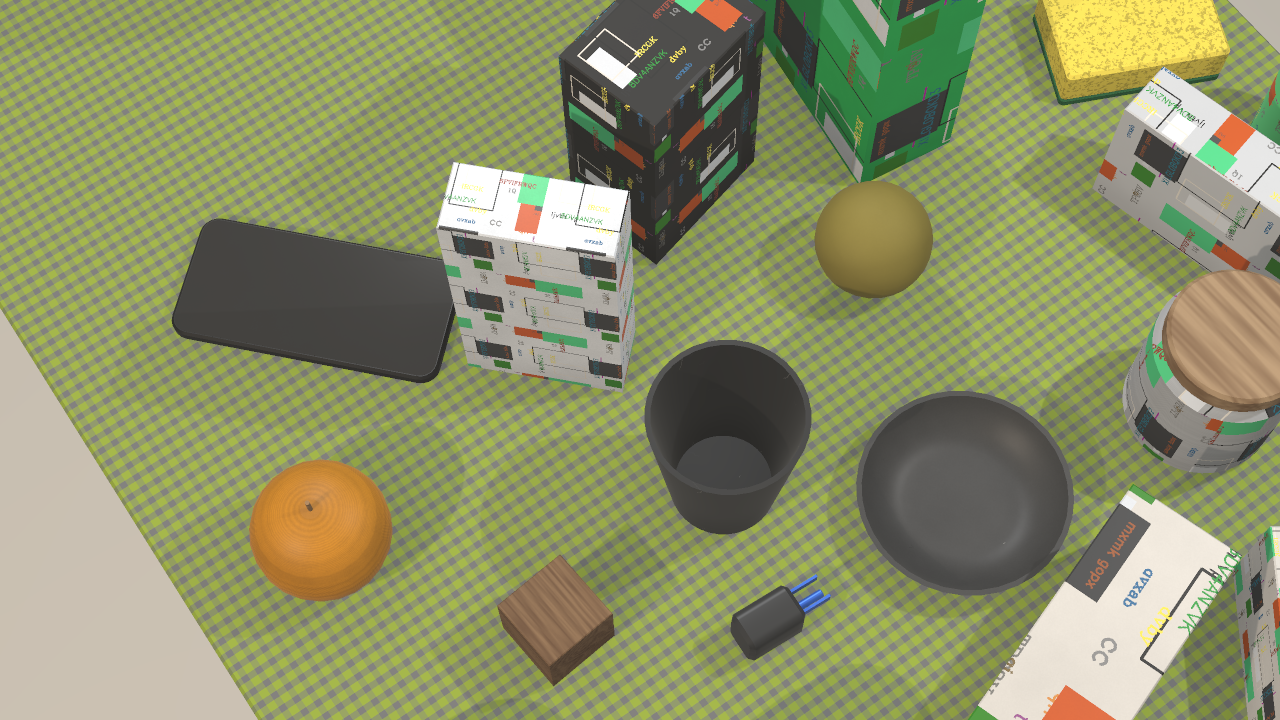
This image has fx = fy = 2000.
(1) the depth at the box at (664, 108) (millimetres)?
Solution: 1021
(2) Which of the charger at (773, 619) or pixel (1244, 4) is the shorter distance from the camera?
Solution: charger at (773, 619)
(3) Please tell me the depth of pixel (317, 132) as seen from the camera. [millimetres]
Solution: 1204
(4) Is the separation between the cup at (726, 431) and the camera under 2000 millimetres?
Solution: Yes.
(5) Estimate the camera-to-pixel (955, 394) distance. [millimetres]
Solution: 1107
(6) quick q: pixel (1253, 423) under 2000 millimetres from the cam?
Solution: Yes.
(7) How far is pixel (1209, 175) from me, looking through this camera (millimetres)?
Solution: 1086
